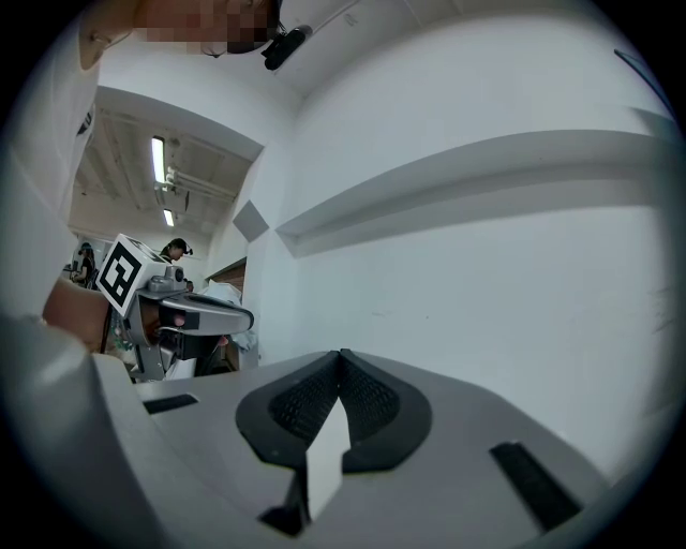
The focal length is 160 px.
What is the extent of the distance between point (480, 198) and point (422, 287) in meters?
0.341

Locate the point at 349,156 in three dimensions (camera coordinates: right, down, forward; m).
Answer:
(0.022, -0.455, 0.560)

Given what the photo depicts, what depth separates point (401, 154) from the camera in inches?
16.27

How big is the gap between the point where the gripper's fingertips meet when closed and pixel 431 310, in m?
0.450

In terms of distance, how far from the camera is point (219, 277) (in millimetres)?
2456

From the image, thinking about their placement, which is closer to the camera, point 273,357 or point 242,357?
point 273,357

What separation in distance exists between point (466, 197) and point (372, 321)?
0.532 meters

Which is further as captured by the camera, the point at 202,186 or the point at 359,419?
the point at 202,186

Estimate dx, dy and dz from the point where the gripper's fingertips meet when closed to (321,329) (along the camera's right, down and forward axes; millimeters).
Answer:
(-103, 223, 632)

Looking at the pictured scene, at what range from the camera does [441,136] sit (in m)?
0.337

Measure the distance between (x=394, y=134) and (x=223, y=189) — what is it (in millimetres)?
3033

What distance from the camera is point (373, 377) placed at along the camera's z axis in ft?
0.246

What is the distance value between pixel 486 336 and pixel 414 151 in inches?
22.05

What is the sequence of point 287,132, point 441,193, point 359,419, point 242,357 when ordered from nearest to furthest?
1. point 359,419
2. point 441,193
3. point 242,357
4. point 287,132

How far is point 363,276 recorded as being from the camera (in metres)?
0.631

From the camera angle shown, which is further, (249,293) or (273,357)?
(249,293)

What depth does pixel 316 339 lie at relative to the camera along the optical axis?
0.748 m

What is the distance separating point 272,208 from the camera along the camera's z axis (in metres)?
0.869

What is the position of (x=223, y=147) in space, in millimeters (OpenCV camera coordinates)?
(-924, -950, 884)

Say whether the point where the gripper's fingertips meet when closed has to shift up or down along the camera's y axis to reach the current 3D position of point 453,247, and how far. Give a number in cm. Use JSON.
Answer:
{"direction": "up", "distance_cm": 12.7}

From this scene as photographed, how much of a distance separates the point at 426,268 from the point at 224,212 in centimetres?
395.6

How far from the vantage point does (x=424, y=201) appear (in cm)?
50.9

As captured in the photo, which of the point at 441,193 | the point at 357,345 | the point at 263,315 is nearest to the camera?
the point at 441,193

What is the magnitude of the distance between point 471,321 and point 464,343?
0.067 metres

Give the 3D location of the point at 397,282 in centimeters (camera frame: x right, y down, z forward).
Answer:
(18.2, 3.8, 54.2)

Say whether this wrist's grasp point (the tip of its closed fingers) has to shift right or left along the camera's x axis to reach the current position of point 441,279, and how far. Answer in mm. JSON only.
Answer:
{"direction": "right", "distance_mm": 302}

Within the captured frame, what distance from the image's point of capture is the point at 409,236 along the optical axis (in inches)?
20.96
